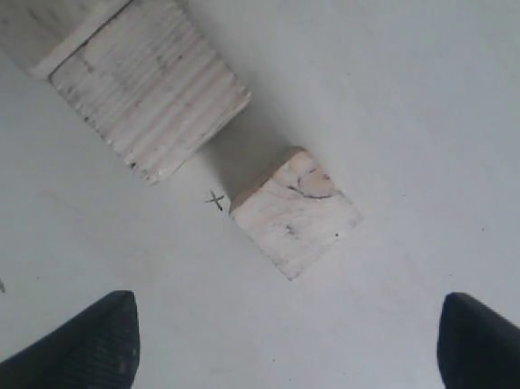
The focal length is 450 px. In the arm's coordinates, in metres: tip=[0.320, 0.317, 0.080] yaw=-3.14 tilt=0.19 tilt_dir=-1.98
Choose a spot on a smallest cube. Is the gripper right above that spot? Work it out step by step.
Smallest cube: at (296, 209)
Going straight down, the gripper lands at: (273, 253)
Gap right in the picture ≈ 0.009 m
Gap up in the picture ≈ 0.017 m
Picture right, in the arm's axes = (cos(yaw), sin(yaw)) = (cos(-3.14), sin(-3.14)) = (-1.000, -0.002)
Picture up, in the arm's axes = (-sin(yaw), cos(yaw)) = (0.002, -1.000)
Move = gap right × picture right + gap up × picture up = 0.009 × (-1.000, -0.002) + 0.017 × (0.002, -1.000) = (-0.009, -0.017) m
Target = tip + move = (0.320, 0.317) + (-0.009, -0.017) = (0.311, 0.300) m
Distance to move = √((-0.009)² + (-0.017)²) = 0.019 m
Lined up (within 0.02 m)? 0.019 < 0.02, so yes
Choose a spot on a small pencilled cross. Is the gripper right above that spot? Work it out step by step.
Small pencilled cross: at (214, 199)
Going straight down, the gripper lands at: (273, 253)
Gap right in the picture ≈ -0.025 m
Gap up in the picture ≈ 0.014 m
Picture right, in the arm's axes = (cos(yaw), sin(yaw)) = (cos(-3.14), sin(-3.14)) = (-1.000, -0.002)
Picture up, in the arm's axes = (-sin(yaw), cos(yaw)) = (0.002, -1.000)
Move = gap right × picture right + gap up × picture up = -0.025 × (-1.000, -0.002) + 0.014 × (0.002, -1.000) = (0.025, -0.014) m
Target = tip + move = (0.320, 0.317) + (0.025, -0.014) = (0.345, 0.303) m
Distance to move = √(0.025² + (-0.014)²) = 0.029 m
Lined up (within 0.02 m)? 0.029 ≥ 0.02, so no
